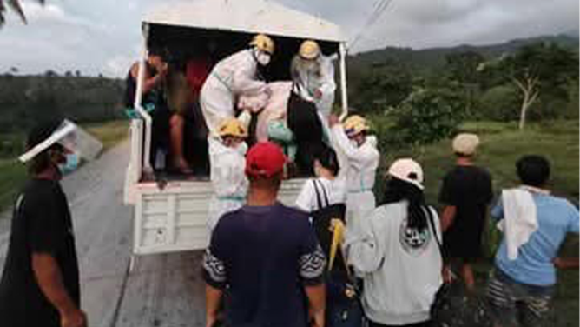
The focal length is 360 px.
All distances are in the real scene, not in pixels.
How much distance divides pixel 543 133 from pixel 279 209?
17.4m

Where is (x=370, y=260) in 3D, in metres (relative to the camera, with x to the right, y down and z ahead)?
(0.39, 0.47, 1.73)

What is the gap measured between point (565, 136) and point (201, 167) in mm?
14207

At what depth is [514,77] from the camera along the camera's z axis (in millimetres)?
21906

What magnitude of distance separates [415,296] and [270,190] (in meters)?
0.93

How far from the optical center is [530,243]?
6.64ft

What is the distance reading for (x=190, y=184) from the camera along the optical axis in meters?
3.09

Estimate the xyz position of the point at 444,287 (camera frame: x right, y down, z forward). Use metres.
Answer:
(0.81, 0.65, 1.86)

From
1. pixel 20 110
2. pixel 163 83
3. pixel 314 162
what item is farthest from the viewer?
pixel 20 110

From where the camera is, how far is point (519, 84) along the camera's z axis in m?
21.4

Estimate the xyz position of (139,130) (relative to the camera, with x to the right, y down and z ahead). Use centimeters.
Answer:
(-140, -31, 331)

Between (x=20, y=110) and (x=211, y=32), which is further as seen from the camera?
(x=20, y=110)

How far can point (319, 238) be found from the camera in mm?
2146

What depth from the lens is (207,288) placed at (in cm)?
155

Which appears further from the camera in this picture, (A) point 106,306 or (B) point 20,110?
(B) point 20,110

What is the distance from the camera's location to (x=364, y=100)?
23281mm

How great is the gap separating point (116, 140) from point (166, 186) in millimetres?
22728

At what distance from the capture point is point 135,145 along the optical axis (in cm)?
330

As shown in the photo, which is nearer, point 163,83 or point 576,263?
point 576,263

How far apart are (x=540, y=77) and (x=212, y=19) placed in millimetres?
22654

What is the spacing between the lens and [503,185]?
23.8 feet

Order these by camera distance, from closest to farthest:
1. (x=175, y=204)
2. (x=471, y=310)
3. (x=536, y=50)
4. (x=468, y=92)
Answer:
(x=471, y=310) < (x=175, y=204) < (x=536, y=50) < (x=468, y=92)

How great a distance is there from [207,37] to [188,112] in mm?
1330
